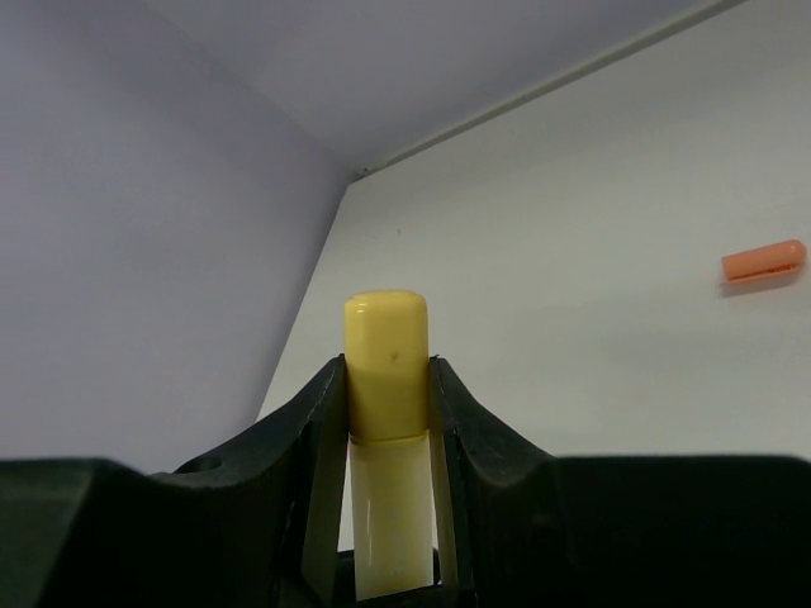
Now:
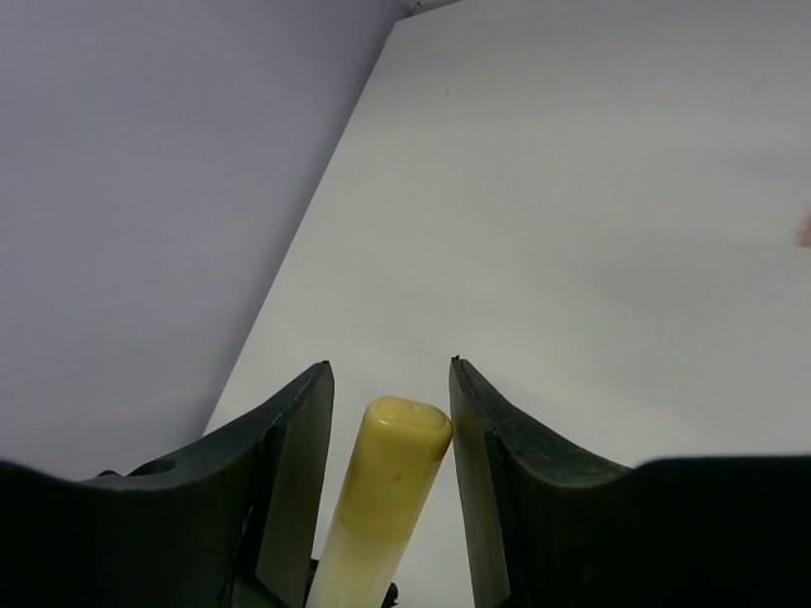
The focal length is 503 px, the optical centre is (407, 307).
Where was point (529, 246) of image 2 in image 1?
[492, 339]
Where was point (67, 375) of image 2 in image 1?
hidden
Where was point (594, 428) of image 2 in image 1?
hidden
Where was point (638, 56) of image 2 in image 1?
[555, 168]
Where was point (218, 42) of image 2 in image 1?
[194, 207]
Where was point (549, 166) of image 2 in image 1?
[498, 267]
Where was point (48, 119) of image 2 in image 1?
[35, 287]
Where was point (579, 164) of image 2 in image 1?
[524, 260]
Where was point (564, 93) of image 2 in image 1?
[501, 206]
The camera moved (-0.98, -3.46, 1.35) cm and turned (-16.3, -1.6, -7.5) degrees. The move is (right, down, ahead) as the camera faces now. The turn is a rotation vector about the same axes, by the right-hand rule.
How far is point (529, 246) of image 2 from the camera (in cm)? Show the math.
Match in image 1: (492, 339)
Lens distortion: small
Corrected for the turn = (492, 339) rotated by (16.3, 1.6, 7.5) degrees = (513, 206)
Disparity in y = 206 - 246 = -40 px
Pixels from centre = 206 - 307 = -101 px
Depth = (focal length × move down - pixels from centre × move ahead) / disparity = (503 × (-3.46) - (-101) × 1.35) / (-40) = (-1740.38 - (-136.35)) / (-40) = -1604.03 / (-40) = 40.1 cm
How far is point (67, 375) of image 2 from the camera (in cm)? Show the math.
Match in image 1: hidden, so can't triangulate
Depth ≈ 57.1 cm
